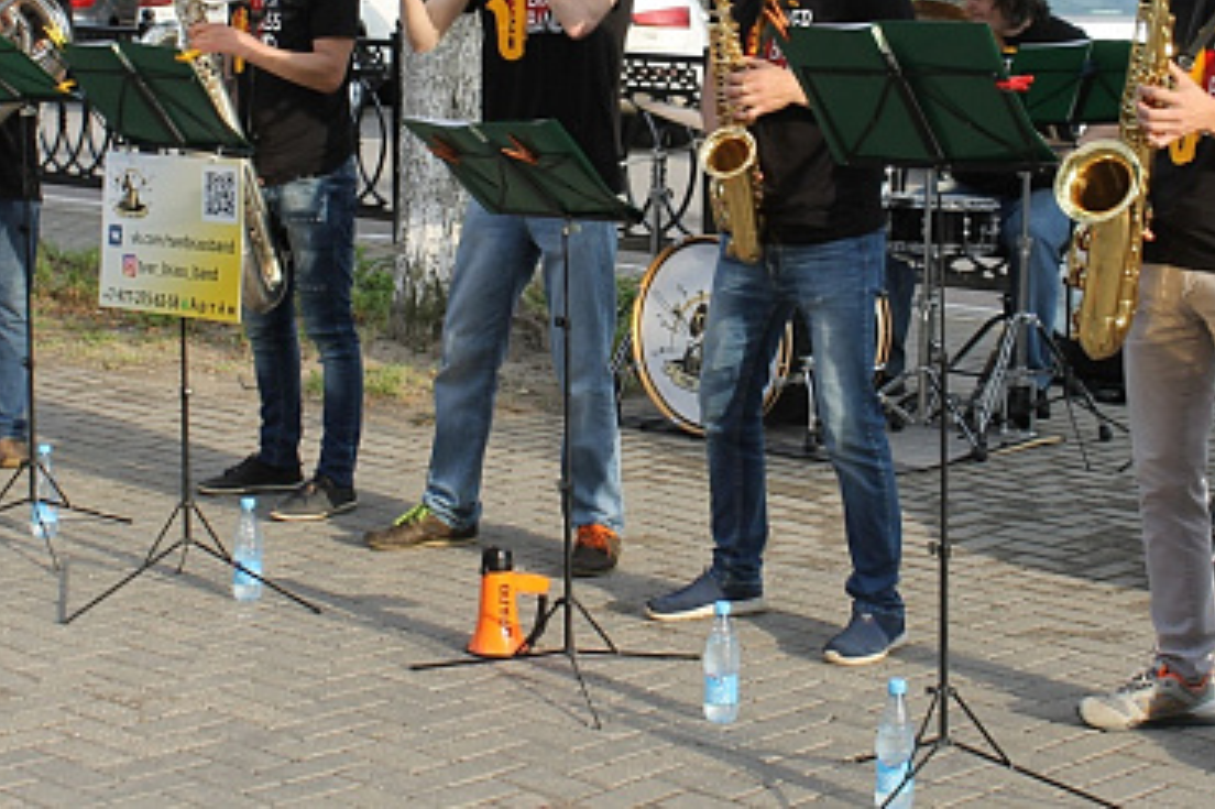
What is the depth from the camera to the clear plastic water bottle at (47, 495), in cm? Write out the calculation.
Edges: (49, 442), (43, 538)
Real span across the line of sight ≈ 30.2 cm
Apparent span = √((49 − 43)² + (538 − 442)²) = 96 px
Focal length ≈ 2490 px
Depth = focal length × real span ÷ apparent span = 2490 × 30.2 ÷ 96 = 783.3 cm
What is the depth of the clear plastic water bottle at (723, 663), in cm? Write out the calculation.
Edges: (721, 600), (721, 725)
Real span across the line of sight ≈ 29.5 cm
Apparent span = 725 − 600 = 125 px
Depth = focal length × real span ÷ apparent span = 2490 × 29.5 ÷ 125 = 587.6 cm
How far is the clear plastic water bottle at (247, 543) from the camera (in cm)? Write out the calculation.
Edges: (247, 496), (247, 602)
Real span across the line of sight ≈ 30.3 cm
Apparent span = 602 − 496 = 106 px
Depth = focal length × real span ÷ apparent span = 2490 × 30.3 ÷ 106 = 711.8 cm
